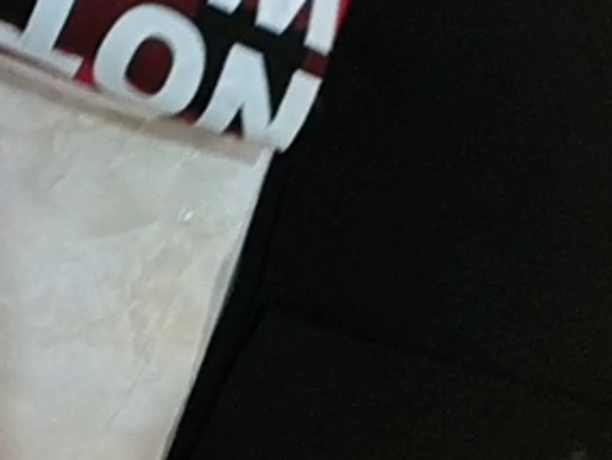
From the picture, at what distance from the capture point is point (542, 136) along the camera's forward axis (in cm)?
30.0

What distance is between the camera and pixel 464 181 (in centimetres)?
29.2

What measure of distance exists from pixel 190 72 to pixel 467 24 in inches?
5.06

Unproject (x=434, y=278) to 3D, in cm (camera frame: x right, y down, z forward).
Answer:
(5.1, 2.0, 29.0)

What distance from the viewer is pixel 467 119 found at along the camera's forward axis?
0.955ft

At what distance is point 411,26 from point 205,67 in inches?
3.94

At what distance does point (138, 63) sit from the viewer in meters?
0.215

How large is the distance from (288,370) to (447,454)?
0.080 metres

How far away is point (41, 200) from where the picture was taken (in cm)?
25.5

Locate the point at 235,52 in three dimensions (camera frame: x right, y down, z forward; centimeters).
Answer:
(-2.2, -5.6, 22.6)

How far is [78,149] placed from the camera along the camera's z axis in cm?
25.7

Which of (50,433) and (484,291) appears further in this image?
(484,291)

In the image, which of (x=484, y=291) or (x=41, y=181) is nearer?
(x=41, y=181)

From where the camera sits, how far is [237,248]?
27.3 cm

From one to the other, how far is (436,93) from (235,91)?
9.7 centimetres

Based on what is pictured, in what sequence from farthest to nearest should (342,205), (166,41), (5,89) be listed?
1. (342,205)
2. (5,89)
3. (166,41)

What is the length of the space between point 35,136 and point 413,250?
15.1cm

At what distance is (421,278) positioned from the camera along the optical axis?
11.37 inches

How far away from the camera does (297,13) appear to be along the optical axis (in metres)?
0.230

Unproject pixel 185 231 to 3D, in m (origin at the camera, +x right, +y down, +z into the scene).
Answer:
(-0.044, 0.001, 0.269)

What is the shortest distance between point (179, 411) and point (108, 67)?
13.3 cm

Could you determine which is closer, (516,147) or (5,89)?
(5,89)

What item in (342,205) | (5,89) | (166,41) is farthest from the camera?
(342,205)
